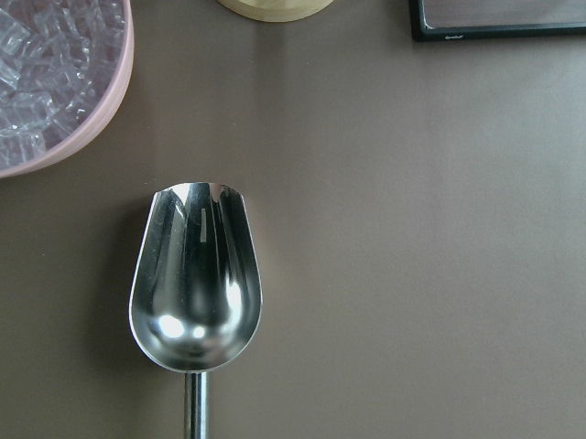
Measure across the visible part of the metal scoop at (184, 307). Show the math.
Real size ≈ 9.8 cm
Endpoints: (130, 298), (258, 321)
Size in the image = √((258 - 130)² + (321 - 298)²) = 130 px
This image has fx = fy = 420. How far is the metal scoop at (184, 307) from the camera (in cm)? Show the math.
Distance from the camera = focal length · real size / size in the image = 420 · 9.8 / 130 = 31.7 cm
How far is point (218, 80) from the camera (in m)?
0.37
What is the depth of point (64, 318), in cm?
34.7
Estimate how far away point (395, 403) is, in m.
0.37
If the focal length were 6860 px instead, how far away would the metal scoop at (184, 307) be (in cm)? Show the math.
Distance from the camera = focal length · real size / size in the image = 6860 · 9.8 / 130 = 517.1 cm
